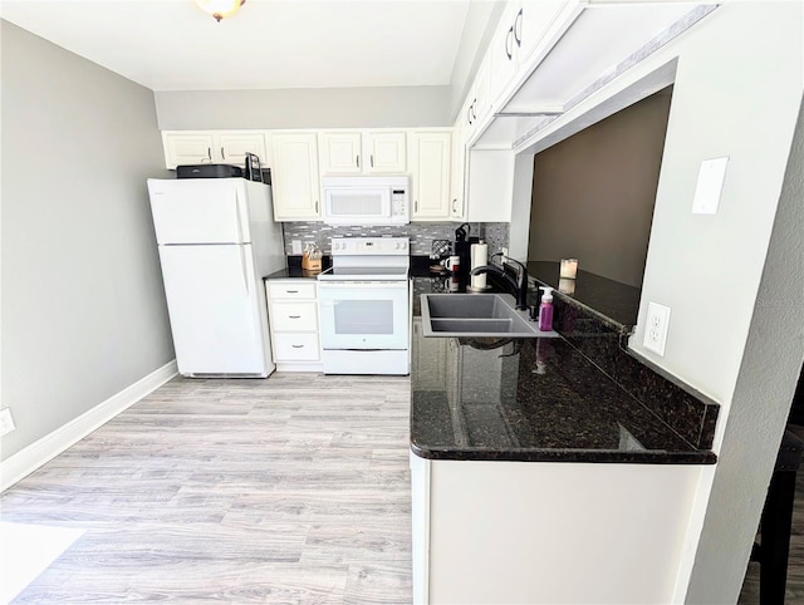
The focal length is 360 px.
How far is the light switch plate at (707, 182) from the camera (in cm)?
73.6
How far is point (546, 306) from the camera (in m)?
1.58
